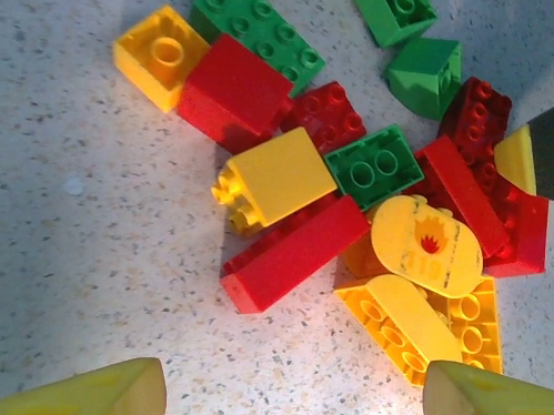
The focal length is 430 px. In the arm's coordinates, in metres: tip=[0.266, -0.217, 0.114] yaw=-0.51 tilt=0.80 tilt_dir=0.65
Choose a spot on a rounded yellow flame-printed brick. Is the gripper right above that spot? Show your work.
Rounded yellow flame-printed brick: pixel (422, 244)
Spot straight below the gripper: (205, 358)
Gap right in the picture ~ 0.092 m
Gap up in the picture ~ 0.051 m
Picture right, in the arm's axes = (cos(yaw), sin(yaw)) = (cos(-0.51), sin(-0.51)) = (0.873, -0.488)
Picture up, in the arm's axes = (-sin(yaw), cos(yaw)) = (0.488, 0.873)
Move = gap right * picture right + gap up * picture up = 0.092 * (0.873, -0.488) + 0.051 * (0.488, 0.873) = (0.105, 0.000) m
New position = tip + move = (0.266, -0.217) + (0.105, 0.000) = (0.371, -0.217) m
Length of the move = sqrt(0.105**2 + 0.000**2) = 0.105 m
Lined up (within 0.02 m)? 0.105 >= 0.02, so no
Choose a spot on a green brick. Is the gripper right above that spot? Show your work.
Green brick: pixel (232, 8)
Spot straight below the gripper: (205, 358)
Gap right in the picture ~ 0.001 m
Gap up in the picture ~ 0.161 m
Picture right, in the arm's axes = (cos(yaw), sin(yaw)) = (cos(-0.51), sin(-0.51)) = (0.873, -0.488)
Picture up, in the arm's axes = (-sin(yaw), cos(yaw)) = (0.488, 0.873)
Move = gap right * picture right + gap up * picture up = 0.001 * (0.873, -0.488) + 0.161 * (0.488, 0.873) = (0.079, 0.140) m
New position = tip + move = (0.266, -0.217) + (0.079, 0.140) = (0.345, -0.077) m
Length of the move = sqrt(0.079**2 + 0.140**2) = 0.161 m
Lined up (within 0.02 m)? 0.161 >= 0.02, so no
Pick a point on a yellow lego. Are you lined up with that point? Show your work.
Yellow lego: pixel (160, 50)
Spot straight below the gripper: (205, 358)
Gap right in the picture ~ -0.030 m
Gap up in the picture ~ 0.130 m
Picture right, in the arm's axes = (cos(yaw), sin(yaw)) = (cos(-0.51), sin(-0.51)) = (0.873, -0.488)
Picture up, in the arm's axes = (-sin(yaw), cos(yaw)) = (0.488, 0.873)
Move = gap right * picture right + gap up * picture up = -0.030 * (0.873, -0.488) + 0.130 * (0.488, 0.873) = (0.037, 0.128) m
New position = tip + move = (0.266, -0.217) + (0.037, 0.128) = (0.303, -0.089) m
Length of the move = sqrt(0.037**2 + 0.128**2) = 0.133 m
Lined up (within 0.02 m)? 0.133 >= 0.02, so no
